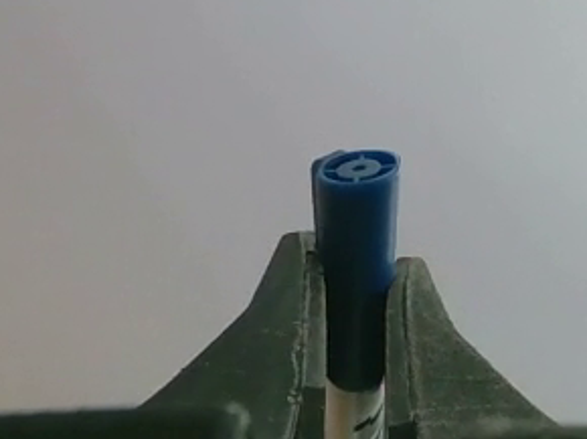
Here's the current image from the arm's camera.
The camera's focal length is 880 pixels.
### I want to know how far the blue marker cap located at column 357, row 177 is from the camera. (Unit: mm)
120 millimeters.

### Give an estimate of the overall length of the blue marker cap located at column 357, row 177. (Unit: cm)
3.5 centimeters.

